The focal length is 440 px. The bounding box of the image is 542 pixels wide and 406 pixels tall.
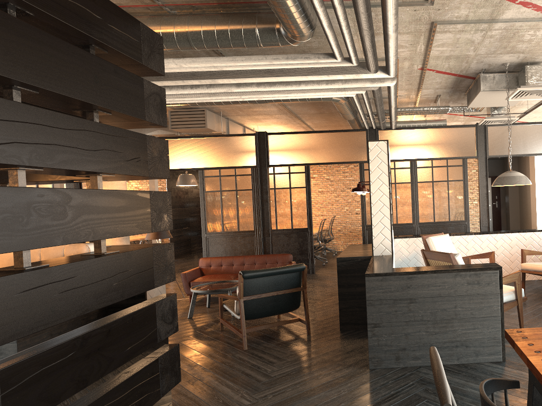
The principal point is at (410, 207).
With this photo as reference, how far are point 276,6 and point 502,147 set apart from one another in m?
5.70

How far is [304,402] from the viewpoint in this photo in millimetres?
3205

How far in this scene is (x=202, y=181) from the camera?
8848mm

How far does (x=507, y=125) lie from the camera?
796 centimetres

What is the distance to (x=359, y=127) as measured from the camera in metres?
8.23

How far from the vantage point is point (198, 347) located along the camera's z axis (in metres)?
4.59

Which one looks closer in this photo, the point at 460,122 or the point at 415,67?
the point at 415,67

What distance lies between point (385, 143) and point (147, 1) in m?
2.47

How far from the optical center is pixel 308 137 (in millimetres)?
7873

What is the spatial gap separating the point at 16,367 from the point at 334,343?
2.84m

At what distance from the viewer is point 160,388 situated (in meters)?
3.07

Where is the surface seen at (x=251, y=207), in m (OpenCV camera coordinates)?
(-3.22, 0.00, 8.91)

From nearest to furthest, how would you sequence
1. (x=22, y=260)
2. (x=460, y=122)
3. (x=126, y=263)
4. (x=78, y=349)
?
(x=22, y=260), (x=78, y=349), (x=126, y=263), (x=460, y=122)

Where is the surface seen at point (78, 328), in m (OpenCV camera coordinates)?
(-1.80, 0.65, 2.38)

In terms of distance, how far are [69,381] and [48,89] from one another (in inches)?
58.0

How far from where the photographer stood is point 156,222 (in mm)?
3113

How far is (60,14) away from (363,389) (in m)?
3.02

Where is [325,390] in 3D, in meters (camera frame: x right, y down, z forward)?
(-0.65, 1.41, 3.38)

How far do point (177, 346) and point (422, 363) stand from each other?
6.38 feet

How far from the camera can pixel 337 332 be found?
16.0 feet

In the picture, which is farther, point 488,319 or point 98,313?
point 488,319

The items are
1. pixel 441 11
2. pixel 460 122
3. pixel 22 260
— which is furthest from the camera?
pixel 460 122

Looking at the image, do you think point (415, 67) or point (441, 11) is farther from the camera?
point (415, 67)
